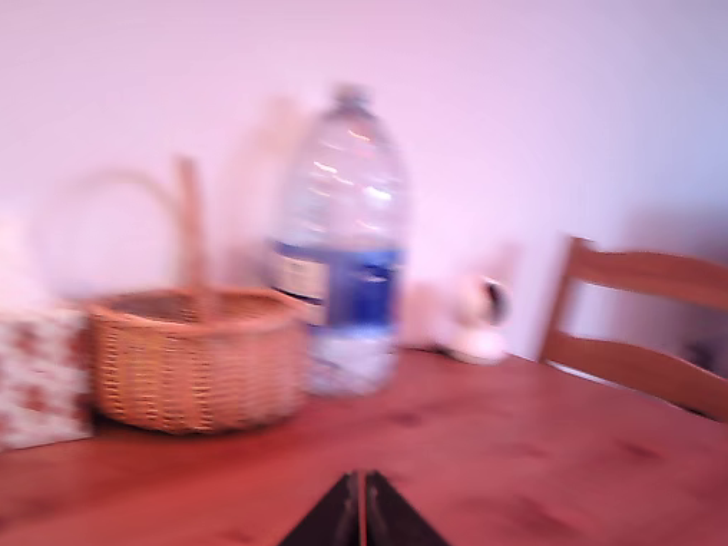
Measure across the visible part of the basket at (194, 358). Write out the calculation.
Actual span: about 29.9 cm
Edge pixels: (185, 159), (204, 432)
Span in pixels = sqrt((204 - 185)^2 + (432 - 159)^2) = 274 px
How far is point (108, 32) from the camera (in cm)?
63.7
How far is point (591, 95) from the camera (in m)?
1.046
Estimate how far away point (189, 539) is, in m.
0.462
